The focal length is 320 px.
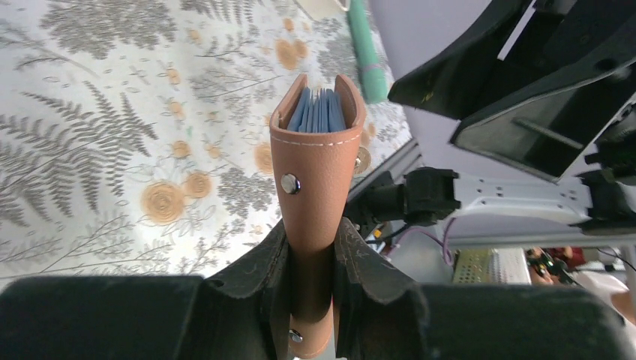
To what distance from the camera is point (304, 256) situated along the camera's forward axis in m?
0.109

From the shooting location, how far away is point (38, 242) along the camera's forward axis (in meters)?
0.229

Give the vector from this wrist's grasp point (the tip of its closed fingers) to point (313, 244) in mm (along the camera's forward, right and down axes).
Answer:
(-43, 0, 2)

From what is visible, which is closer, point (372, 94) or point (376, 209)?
point (376, 209)

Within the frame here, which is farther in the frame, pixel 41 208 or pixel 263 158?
pixel 263 158

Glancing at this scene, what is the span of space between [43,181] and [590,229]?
0.645 metres

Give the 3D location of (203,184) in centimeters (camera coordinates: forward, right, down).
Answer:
(33.9, -12.2, 0.1)

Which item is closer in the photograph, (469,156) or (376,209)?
(376,209)

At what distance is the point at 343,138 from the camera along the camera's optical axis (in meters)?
0.090

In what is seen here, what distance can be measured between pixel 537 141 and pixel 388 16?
680 mm

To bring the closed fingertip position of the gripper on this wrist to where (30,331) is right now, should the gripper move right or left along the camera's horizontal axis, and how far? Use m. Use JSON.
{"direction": "left", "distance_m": 0.025}

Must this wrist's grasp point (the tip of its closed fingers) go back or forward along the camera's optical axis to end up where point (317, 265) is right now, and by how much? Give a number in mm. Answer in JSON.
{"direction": "back", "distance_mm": 37}

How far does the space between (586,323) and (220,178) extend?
353 mm

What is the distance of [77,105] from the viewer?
0.854 feet

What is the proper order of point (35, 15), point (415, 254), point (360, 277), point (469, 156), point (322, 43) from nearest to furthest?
point (360, 277)
point (35, 15)
point (322, 43)
point (415, 254)
point (469, 156)

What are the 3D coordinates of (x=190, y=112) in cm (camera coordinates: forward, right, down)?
(34.0, -13.7, -7.5)

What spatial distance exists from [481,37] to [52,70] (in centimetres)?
31.7

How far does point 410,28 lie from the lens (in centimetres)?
74.1

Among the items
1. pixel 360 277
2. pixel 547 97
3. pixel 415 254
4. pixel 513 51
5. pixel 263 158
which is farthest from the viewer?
pixel 415 254

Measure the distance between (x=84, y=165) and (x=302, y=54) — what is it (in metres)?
0.356

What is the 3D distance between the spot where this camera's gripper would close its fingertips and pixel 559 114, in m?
0.150

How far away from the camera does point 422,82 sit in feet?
0.677

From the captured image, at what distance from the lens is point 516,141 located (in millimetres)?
179

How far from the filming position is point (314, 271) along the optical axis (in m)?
0.113

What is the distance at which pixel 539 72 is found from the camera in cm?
20.4

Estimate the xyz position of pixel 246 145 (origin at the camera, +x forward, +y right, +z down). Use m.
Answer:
(0.392, -0.089, -0.047)

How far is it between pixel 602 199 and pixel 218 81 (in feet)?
1.798
